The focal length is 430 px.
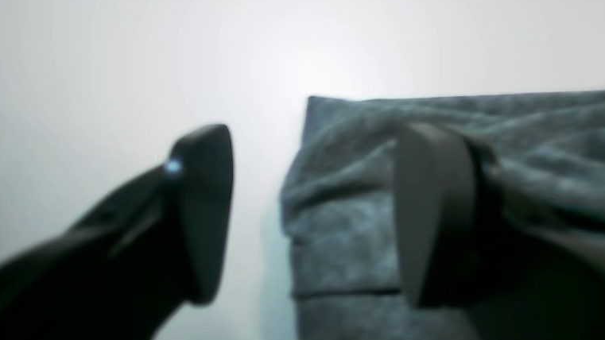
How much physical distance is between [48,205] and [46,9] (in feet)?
0.471

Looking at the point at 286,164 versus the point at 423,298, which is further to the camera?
the point at 286,164

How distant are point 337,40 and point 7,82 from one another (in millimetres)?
224

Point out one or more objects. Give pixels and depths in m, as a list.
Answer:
- t-shirt (597,150): 0.179 m

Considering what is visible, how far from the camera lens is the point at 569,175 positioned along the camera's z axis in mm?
176

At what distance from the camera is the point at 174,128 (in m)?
0.244

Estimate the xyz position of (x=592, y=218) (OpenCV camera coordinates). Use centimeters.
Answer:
(11.8, 2.0, 16.9)

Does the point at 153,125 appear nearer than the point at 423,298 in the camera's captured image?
No

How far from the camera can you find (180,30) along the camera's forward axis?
0.264 m

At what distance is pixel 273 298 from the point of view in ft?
0.665

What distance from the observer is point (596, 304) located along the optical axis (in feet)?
0.197

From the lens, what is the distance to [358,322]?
0.179 metres

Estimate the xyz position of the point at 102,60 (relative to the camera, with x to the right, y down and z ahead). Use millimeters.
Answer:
(-124, -68, 275)

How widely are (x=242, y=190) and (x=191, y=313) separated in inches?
2.56

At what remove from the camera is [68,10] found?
298 millimetres

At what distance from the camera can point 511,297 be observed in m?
0.080

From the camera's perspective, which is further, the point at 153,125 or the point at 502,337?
the point at 153,125

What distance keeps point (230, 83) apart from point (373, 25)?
0.272 ft
